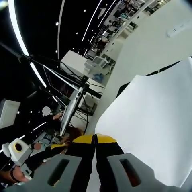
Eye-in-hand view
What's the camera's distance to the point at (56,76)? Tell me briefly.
Around 0.387 meters.
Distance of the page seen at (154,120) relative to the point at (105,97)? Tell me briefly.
approx 0.314 meters
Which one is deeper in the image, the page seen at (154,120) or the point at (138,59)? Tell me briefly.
Looks like the point at (138,59).
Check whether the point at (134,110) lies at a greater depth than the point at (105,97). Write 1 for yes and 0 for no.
0
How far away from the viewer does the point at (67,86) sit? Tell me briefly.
About 0.429 meters.
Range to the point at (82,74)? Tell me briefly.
4.186 meters, roughly.
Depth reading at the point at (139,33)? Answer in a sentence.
It's about 0.439 meters away.
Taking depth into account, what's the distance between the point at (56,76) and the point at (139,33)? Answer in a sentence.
I get 0.640 meters.
